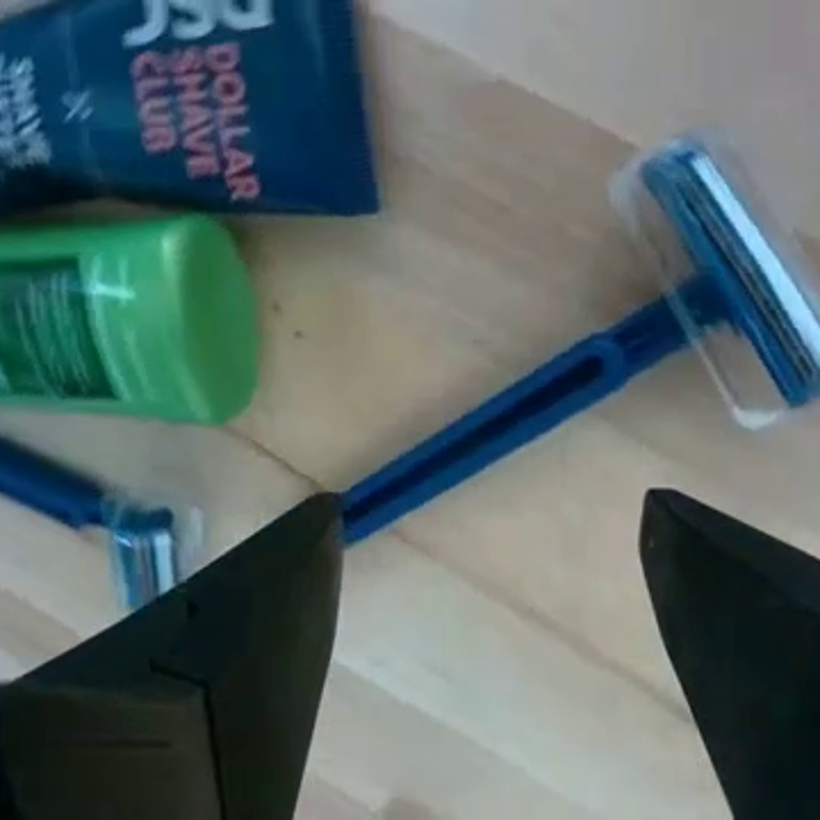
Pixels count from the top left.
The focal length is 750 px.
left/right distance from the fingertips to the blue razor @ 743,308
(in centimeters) 3.4 to the right
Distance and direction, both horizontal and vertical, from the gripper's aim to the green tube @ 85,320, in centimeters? 6.9 to the left; 2.6 up
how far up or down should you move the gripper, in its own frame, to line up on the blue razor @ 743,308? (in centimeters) 3.1 up
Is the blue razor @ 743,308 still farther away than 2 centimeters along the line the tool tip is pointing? no
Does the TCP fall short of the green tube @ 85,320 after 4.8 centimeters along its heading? no
